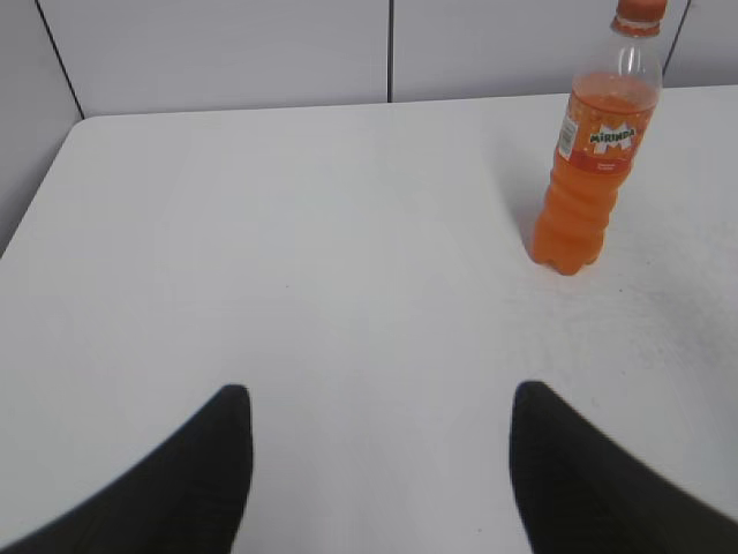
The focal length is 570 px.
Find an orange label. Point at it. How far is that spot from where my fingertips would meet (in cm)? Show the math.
Where the fingertips would meet: pixel (381, 425), depth: about 12.0 cm
Orange label: pixel (597, 139), depth: about 42.0 cm
Forward = object depth - fingertip depth = 42.0 - 12.0 = 30.0 cm
Right of the fingertips: about 16.6 cm
Down from the fingertips: about -12.3 cm
Distance = sqrt(forward^2 + right^2 + down^2) = sqrt(30.0^2 + 16.6^2 + (-12.3)^2) = 36.4 cm
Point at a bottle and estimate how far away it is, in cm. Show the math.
Location: (616, 89)
Edges: (564, 118), (638, 146)
Size in the image = sqrt((638 - 564)^2 + (146 - 118)^2) = 79 px
True size: about 5.7 cm
Distance = focal length * true size / size in the image = 570 * 5.7 / 79 = 41.1 cm
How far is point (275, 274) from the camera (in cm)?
50.9
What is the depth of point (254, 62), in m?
0.704
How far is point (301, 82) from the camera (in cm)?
72.8
